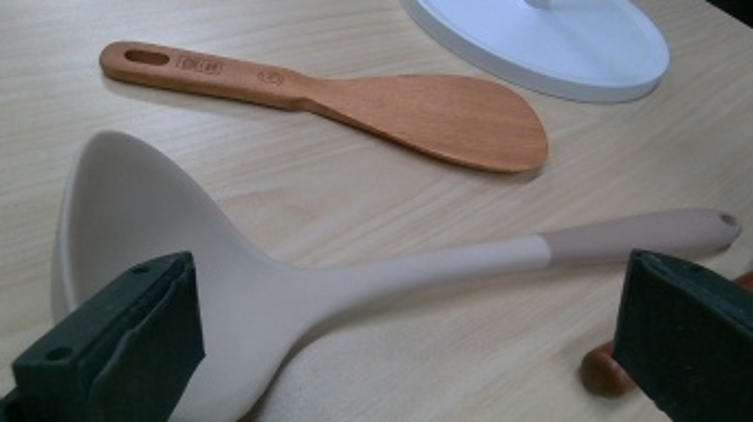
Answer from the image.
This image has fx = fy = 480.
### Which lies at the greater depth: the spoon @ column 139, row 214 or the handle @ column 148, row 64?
the handle

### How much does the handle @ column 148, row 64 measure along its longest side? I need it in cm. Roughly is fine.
about 10 cm

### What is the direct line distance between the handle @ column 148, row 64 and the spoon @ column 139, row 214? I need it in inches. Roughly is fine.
about 5 in

